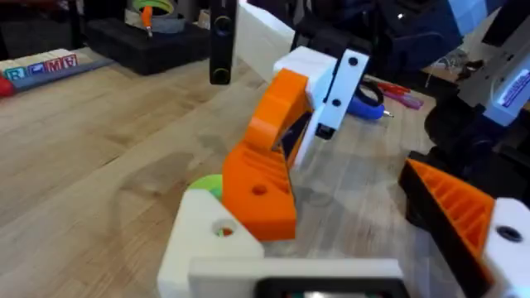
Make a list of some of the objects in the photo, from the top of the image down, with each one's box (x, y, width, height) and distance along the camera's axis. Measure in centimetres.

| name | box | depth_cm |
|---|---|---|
| black foam block | [86, 18, 124, 56] | 57.4 |
| green tape roll | [188, 175, 34, 26] | 37.1 |

